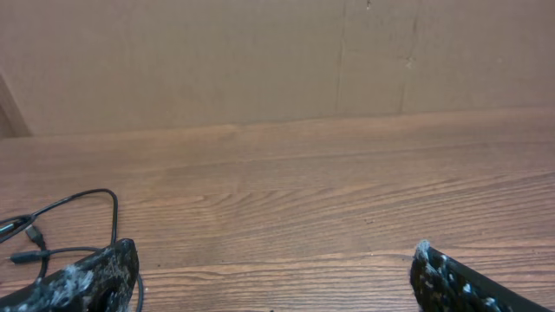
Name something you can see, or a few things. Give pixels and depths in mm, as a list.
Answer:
- cardboard wall (259, 60): 554 mm

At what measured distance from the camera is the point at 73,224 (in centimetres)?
35.6

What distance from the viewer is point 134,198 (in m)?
0.40

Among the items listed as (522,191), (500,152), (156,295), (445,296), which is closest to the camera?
(445,296)

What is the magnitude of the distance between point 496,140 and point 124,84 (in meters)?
0.71

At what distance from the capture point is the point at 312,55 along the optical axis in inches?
21.92

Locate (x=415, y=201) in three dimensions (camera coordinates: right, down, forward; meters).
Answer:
(0.180, 0.059, 0.368)

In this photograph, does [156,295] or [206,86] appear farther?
[206,86]

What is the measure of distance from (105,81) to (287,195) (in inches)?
17.30

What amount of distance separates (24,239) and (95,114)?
318 mm

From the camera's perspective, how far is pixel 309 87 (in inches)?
23.13

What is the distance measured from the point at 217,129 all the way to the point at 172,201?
0.773 feet

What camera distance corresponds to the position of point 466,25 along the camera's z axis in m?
0.55

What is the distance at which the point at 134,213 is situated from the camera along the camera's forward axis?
0.37 meters

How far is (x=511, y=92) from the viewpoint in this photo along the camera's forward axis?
0.63 meters

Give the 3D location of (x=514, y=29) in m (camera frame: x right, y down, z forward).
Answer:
(0.479, -0.258, 0.566)

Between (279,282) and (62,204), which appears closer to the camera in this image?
(279,282)

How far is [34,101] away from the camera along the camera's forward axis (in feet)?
1.85
